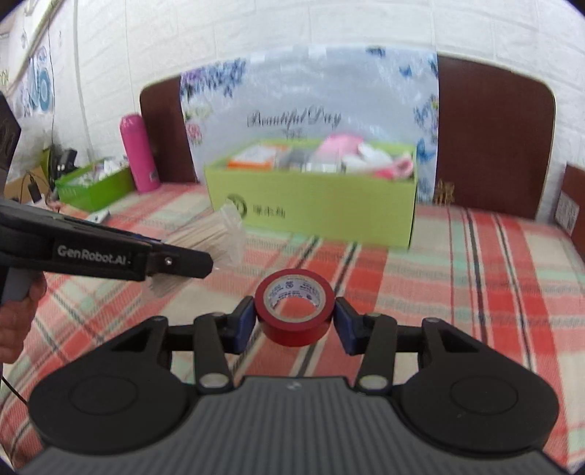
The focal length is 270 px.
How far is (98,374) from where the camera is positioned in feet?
0.158

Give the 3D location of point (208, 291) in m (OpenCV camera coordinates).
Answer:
(-0.092, 0.060, 0.282)

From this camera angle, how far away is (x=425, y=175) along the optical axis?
15.48 inches

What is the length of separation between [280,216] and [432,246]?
0.198m

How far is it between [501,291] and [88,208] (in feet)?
2.571

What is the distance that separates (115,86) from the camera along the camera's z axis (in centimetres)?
56.4

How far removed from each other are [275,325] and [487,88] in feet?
1.400

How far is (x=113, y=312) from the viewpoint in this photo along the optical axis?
257mm

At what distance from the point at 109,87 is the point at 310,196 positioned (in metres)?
0.728

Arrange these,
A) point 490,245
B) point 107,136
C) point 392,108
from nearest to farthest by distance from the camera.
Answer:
point 490,245
point 392,108
point 107,136

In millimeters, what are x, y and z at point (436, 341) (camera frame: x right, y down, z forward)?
(45, 33, 72)

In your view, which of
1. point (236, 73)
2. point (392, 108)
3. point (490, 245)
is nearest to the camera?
point (490, 245)

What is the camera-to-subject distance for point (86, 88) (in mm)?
610

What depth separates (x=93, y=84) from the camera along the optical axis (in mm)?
592

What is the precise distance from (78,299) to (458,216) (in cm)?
55.3

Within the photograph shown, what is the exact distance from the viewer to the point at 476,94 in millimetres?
294

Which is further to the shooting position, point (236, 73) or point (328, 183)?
point (236, 73)

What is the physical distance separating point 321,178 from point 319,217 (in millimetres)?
53

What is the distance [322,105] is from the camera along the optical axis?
0.401m

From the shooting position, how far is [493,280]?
243 millimetres

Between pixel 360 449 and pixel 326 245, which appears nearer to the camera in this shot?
pixel 360 449

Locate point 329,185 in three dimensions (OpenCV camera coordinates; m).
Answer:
(0.040, -0.056, 0.296)

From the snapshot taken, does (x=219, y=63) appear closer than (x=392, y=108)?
No
